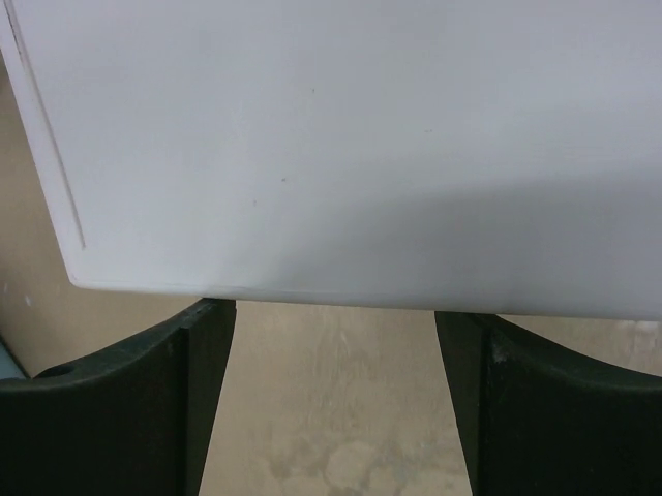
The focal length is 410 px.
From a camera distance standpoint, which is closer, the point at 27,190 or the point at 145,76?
the point at 145,76

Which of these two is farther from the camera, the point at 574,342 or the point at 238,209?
the point at 574,342

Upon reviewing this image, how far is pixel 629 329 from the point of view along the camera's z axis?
163mm

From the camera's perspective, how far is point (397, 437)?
218 mm

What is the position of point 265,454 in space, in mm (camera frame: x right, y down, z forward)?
(-46, 127, 256)

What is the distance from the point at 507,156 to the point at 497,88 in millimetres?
15

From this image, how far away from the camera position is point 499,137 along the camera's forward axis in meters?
0.088

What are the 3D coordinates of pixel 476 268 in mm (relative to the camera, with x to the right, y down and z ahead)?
(33, 4, 98)

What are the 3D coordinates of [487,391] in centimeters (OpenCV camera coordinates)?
(3.7, 3.4, 9.9)

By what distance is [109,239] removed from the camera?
127mm

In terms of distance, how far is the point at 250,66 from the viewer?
9.7 cm

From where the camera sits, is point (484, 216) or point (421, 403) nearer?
point (484, 216)

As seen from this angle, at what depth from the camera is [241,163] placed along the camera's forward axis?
0.106m

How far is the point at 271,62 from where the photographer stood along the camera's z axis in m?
0.096

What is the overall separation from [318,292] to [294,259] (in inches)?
0.44

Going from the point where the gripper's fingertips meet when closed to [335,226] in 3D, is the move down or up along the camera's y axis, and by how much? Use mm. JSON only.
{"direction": "up", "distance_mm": 23}

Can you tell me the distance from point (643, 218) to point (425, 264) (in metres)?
0.048

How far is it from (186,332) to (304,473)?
188mm

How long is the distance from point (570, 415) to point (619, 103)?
63mm

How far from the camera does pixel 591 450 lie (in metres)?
0.061

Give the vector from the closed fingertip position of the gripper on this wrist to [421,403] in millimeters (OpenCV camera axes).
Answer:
(44, 61, 57)

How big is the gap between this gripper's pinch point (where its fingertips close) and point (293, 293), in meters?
0.038

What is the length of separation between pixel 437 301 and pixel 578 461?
0.152 feet

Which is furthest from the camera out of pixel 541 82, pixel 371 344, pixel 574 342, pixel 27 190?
pixel 27 190

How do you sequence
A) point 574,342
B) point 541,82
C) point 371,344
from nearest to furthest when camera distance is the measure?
point 541,82 → point 574,342 → point 371,344

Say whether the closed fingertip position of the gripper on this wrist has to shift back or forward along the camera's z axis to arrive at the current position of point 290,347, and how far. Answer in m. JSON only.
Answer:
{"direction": "forward", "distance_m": 0.074}

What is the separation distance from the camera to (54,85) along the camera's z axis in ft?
0.380
